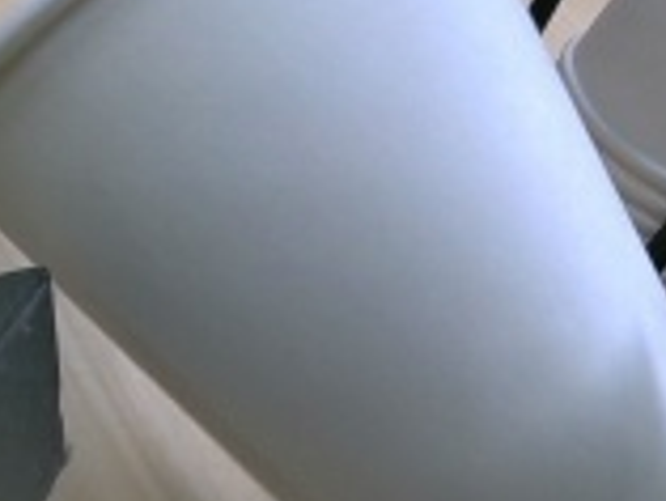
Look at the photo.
> Locate a single white paper cup and estimate the distance from the camera (cm).
(337, 218), 9cm
